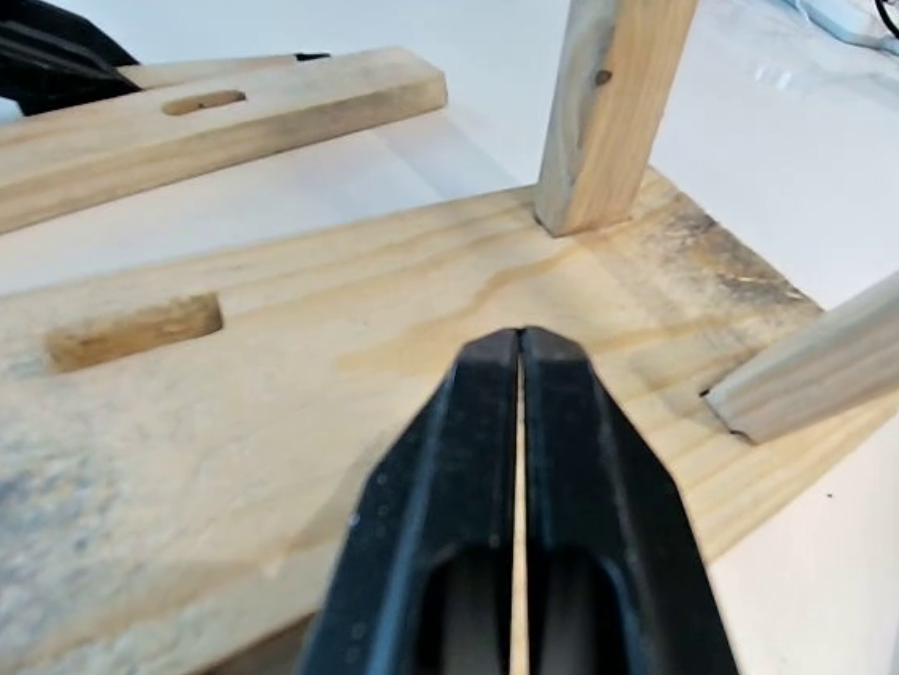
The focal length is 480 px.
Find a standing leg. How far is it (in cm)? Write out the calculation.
Location: (622, 71)
Edges: (560, 60), (671, 83)
Size in the image = sqrt((671 - 560)**2 + (83 - 60)**2) = 113 px
Actual size ~ 3.6 cm
Depth = focal length * actual size / size in the image = 480 * 3.6 / 113 = 15.3 cm
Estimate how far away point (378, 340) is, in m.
0.132
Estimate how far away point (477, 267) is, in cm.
15.6
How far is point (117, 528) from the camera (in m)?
0.093
